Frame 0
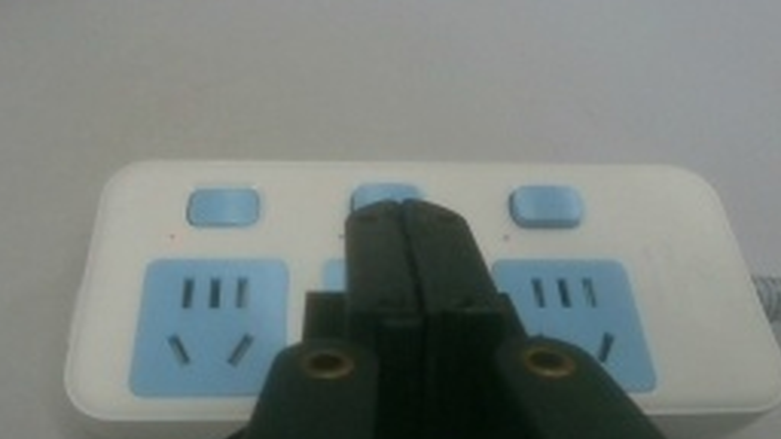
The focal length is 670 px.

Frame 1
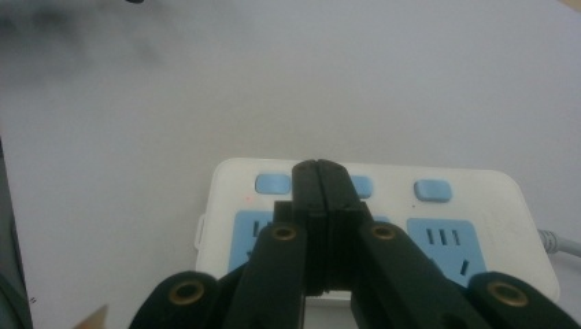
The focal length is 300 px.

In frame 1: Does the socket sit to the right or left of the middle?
right
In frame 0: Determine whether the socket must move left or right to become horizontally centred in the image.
right
